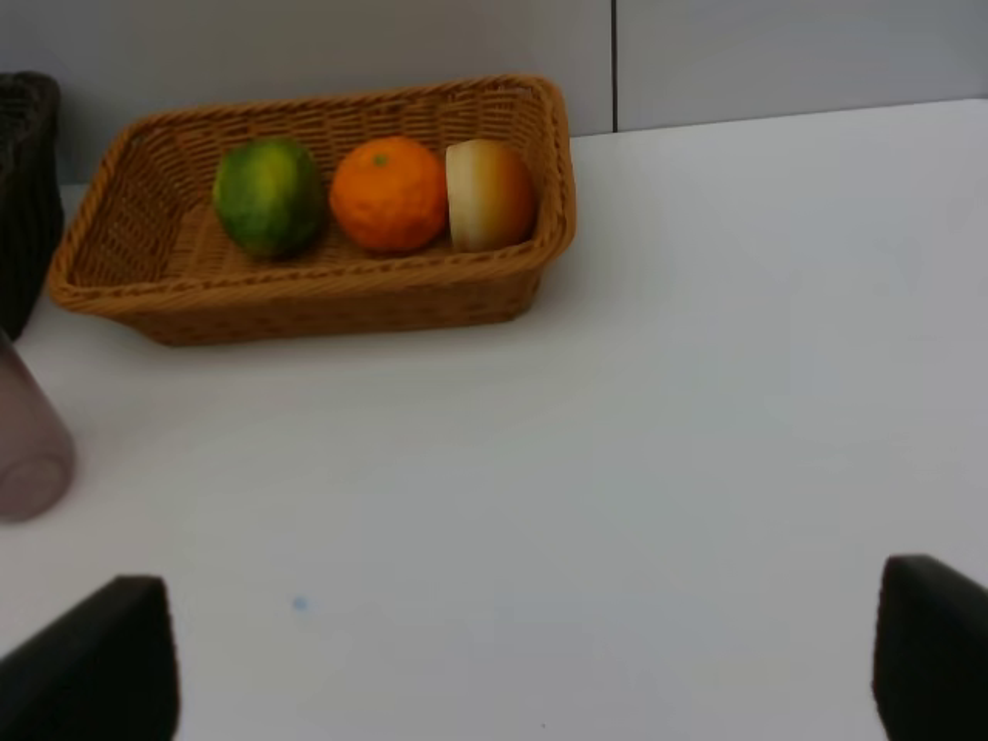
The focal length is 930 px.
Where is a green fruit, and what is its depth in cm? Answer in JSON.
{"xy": [270, 195], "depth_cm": 49.6}
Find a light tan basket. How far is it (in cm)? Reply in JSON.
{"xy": [311, 295], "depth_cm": 44.1}
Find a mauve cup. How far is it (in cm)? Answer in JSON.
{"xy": [28, 440], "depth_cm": 41.3}
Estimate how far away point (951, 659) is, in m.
0.100
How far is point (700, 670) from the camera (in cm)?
35.1
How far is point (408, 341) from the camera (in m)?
0.493
